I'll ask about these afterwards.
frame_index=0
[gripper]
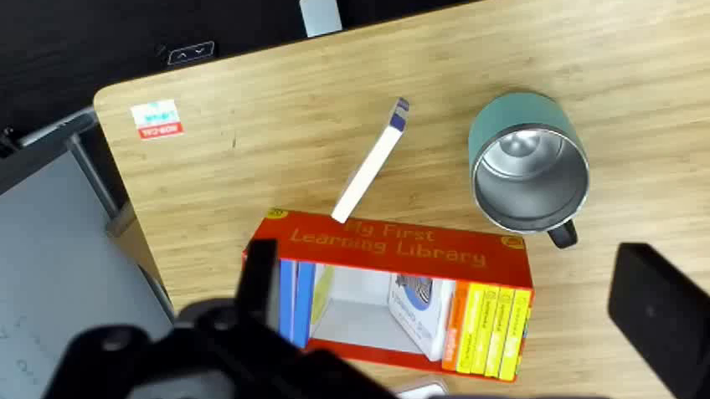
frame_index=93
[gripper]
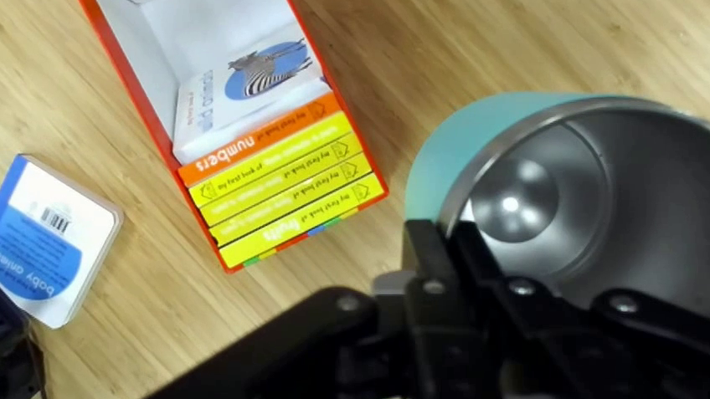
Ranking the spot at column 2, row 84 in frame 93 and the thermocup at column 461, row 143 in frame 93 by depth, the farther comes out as the spot at column 2, row 84 in frame 93.
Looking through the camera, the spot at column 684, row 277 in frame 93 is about 20.0 cm away.
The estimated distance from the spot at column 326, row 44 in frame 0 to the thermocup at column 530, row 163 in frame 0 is 22.3 cm.
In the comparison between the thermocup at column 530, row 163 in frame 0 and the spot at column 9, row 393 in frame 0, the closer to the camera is the thermocup at column 530, row 163 in frame 0.
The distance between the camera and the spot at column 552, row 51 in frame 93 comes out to 41.9 cm.
